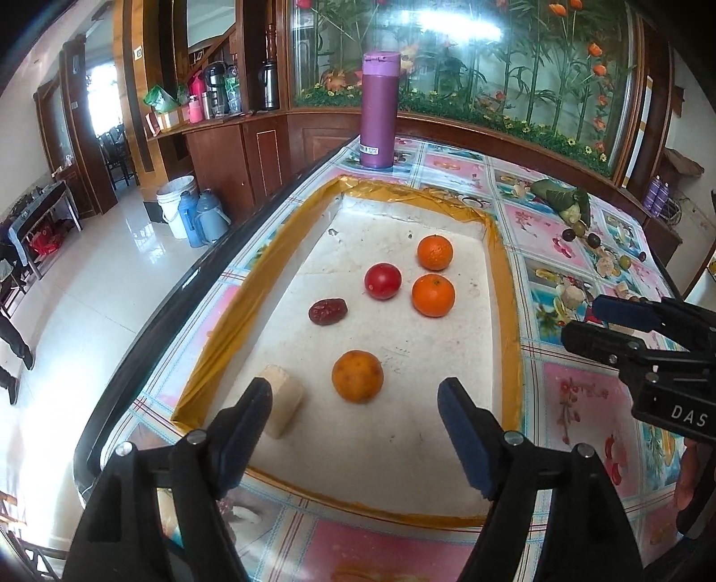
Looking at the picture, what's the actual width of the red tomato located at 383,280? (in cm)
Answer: 3.0 cm
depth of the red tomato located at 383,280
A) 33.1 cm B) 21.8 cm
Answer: B)
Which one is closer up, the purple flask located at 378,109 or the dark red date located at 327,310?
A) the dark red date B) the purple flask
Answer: A)
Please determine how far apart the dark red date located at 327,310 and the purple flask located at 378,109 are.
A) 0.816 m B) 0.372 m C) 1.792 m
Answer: B)
